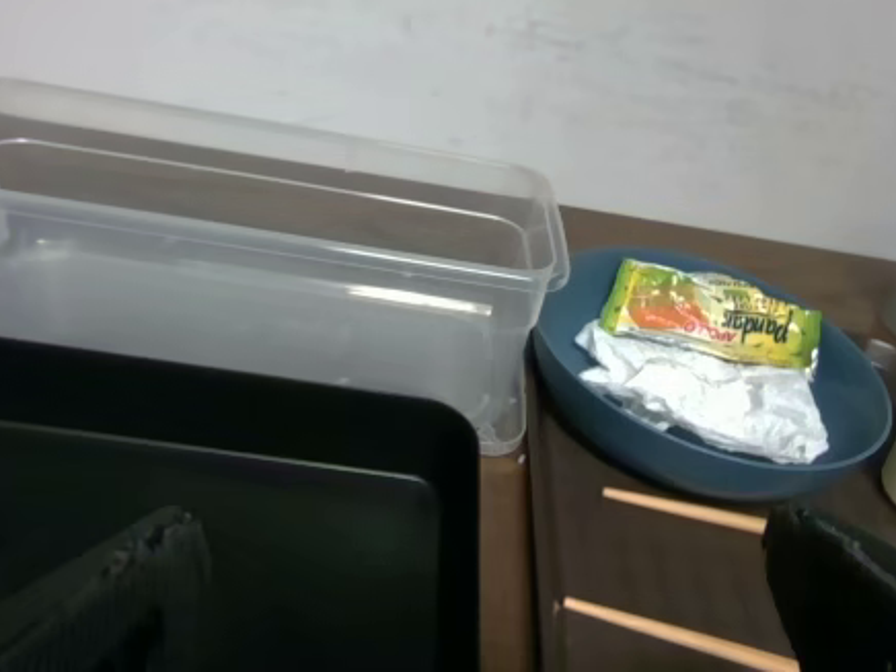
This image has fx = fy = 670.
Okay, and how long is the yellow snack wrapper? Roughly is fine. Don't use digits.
thirteen centimetres
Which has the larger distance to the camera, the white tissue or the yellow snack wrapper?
the yellow snack wrapper
